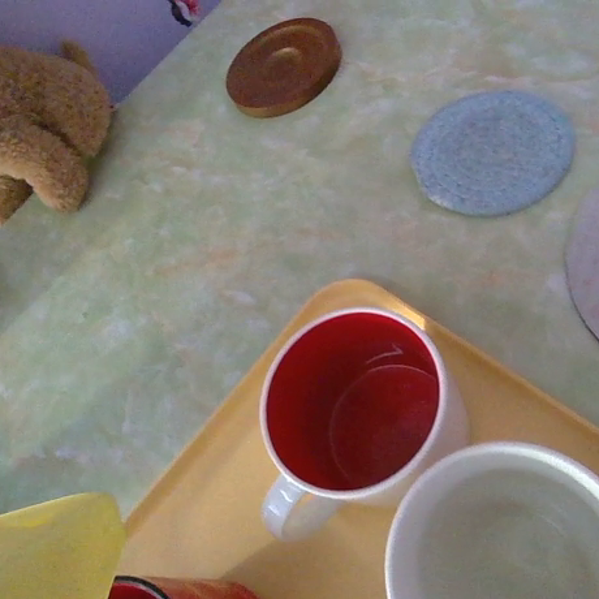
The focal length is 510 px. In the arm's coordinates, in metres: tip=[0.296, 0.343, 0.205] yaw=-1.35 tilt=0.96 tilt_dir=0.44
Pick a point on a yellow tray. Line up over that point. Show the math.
Yellow tray: at (195, 528)
Going straight down, the gripper lands at: (488, 554)
Offset right in the image ≈ -0.171 m
Offset up in the image ≈ 0.021 m
Image right, in the arm's axes = (cos(yaw), sin(yaw)) = (cos(-1.35), sin(-1.35)) = (0.219, -0.976)
Image up, in the arm's axes = (-sin(yaw), cos(yaw)) = (0.976, 0.219)
Move = offset right × image right + offset up × image up = -0.171 × (0.219, -0.976) + 0.021 × (0.976, 0.219) = (-0.017, 0.171) m
New position = tip + move = (0.296, 0.343) + (-0.017, 0.171) = (0.279, 0.514) m
Length of the move = √((-0.017)² + 0.171²) = 0.172 m
Lined up before the move (within 0.02 m)? 0.172 ≥ 0.02, so no
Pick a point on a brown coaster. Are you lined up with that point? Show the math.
Brown coaster: at (285, 65)
Going straight down, the gripper lands at: (488, 554)
Offset right in the image ≈ -0.122 m
Offset up in the image ≈ 0.400 m
Image right, in the arm's axes = (cos(yaw), sin(yaw)) = (cos(-1.35), sin(-1.35)) = (0.219, -0.976)
Image up, in the arm's axes = (-sin(yaw), cos(yaw)) = (0.976, 0.219)
Move = offset right × image right + offset up × image up = -0.122 × (0.219, -0.976) + 0.400 × (0.976, 0.219) = (0.364, 0.207) m
New position = tip + move = (0.296, 0.343) + (0.364, 0.207) = (0.660, 0.550) m
Length of the move = √(0.364² + 0.207²) = 0.419 m
Lined up (within 0.02 m)? 0.419 ≥ 0.02, so no
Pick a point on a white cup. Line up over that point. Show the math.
White cup: at (363, 409)
Going straight down, the gripper lands at: (488, 554)
Offset right in the image ≈ -0.059 m
Offset up in the image ≈ 0.078 m
Image right, in the arm's axes = (cos(yaw), sin(yaw)) = (cos(-1.35), sin(-1.35)) = (0.219, -0.976)
Image up, in the arm's axes = (-sin(yaw), cos(yaw)) = (0.976, 0.219)
Move = offset right × image right + offset up × image up = -0.059 × (0.219, -0.976) + 0.078 × (0.976, 0.219) = (0.063, 0.075) m
New position = tip + move = (0.296, 0.343) + (0.063, 0.075) = (0.359, 0.418) m
Length of the move = √(0.063² + 0.075²) = 0.098 m
Lined up before the move (within 0.02 m)? 0.098 ≥ 0.02, so no
